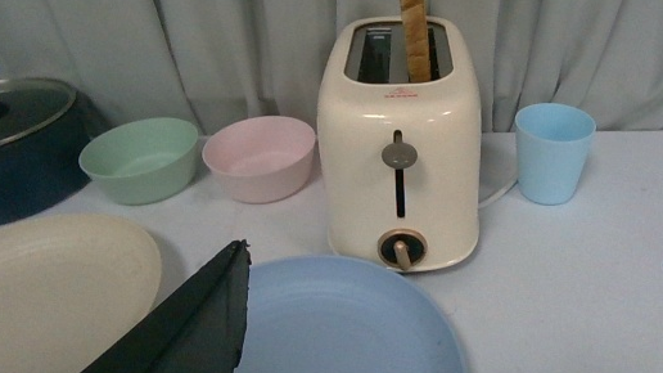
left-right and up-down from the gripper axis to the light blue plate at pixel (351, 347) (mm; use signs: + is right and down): [-41, 255]
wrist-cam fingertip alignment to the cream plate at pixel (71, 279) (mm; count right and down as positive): [-285, 258]
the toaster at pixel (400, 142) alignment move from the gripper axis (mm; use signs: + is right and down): [-6, 117]
